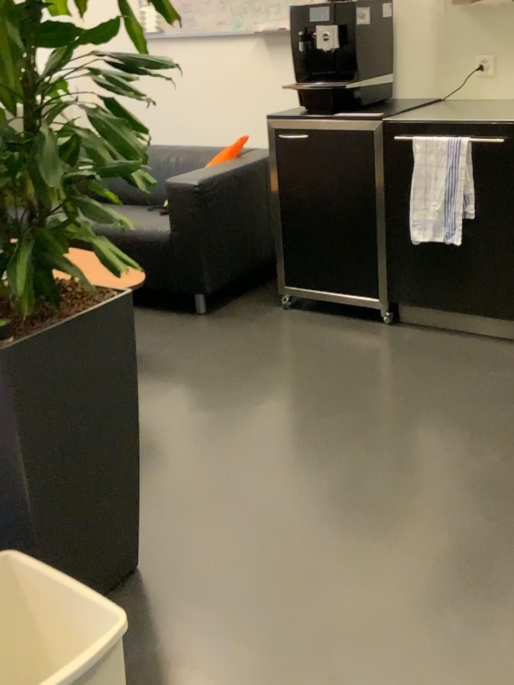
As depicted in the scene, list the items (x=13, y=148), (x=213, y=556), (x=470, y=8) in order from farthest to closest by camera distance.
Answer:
(x=470, y=8)
(x=213, y=556)
(x=13, y=148)

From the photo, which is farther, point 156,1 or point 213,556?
point 213,556

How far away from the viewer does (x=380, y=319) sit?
3.76 metres

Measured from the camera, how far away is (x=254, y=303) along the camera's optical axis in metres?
4.25

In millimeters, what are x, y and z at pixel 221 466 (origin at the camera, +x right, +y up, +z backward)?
(-110, -386, -2760)

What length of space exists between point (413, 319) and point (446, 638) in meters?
1.92

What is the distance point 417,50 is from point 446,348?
140cm

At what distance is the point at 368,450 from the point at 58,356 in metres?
1.23

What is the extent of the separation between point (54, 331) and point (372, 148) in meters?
2.01

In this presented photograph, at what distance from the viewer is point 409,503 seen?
2477 millimetres

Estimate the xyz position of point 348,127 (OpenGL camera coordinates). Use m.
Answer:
(0.37, 0.88, -3.50)

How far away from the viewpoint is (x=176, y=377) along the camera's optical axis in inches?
136

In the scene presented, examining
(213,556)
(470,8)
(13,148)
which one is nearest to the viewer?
(13,148)

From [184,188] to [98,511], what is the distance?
214 cm

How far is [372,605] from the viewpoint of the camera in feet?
6.84

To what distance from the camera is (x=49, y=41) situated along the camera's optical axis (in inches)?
68.7

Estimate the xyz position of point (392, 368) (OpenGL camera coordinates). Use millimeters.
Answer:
(527, -101, -3368)

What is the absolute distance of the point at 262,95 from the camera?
4.48 metres

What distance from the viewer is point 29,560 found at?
6.17ft

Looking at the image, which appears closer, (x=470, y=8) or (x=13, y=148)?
(x=13, y=148)

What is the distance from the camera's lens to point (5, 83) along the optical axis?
5.51ft

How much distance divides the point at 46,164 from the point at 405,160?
199cm
